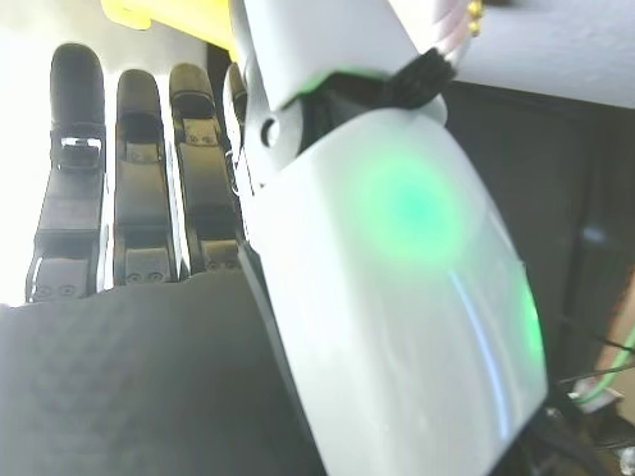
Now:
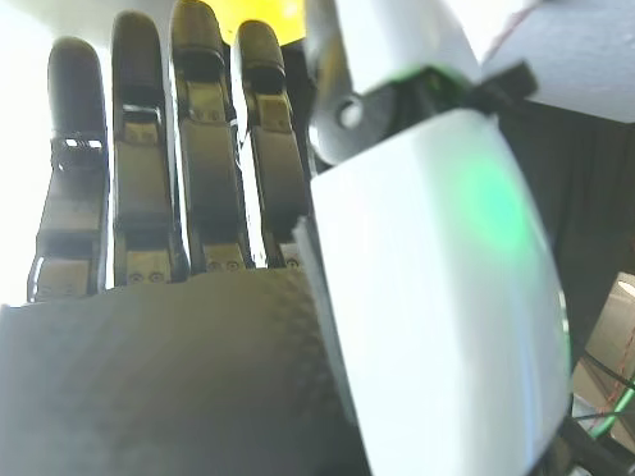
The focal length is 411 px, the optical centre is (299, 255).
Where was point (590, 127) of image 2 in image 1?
[610, 115]
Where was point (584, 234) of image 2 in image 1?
[609, 223]
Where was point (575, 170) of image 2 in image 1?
[596, 159]
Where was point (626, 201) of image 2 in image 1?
out of view
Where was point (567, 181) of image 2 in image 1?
[588, 170]
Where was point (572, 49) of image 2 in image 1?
[547, 44]
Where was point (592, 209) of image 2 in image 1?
[615, 197]
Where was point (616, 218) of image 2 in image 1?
out of view
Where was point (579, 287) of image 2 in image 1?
[606, 276]
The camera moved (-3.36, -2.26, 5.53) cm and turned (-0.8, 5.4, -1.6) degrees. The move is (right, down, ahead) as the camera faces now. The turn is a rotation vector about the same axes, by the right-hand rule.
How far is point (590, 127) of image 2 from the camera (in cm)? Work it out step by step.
Same point in image 1: (610, 115)
Lens distortion: too large to triangulate
Depth by eye ≈ 91.8 cm
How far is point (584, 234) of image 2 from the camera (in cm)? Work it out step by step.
Same point in image 1: (609, 223)
Lens distortion: too large to triangulate
Depth by eye ≈ 95.3 cm
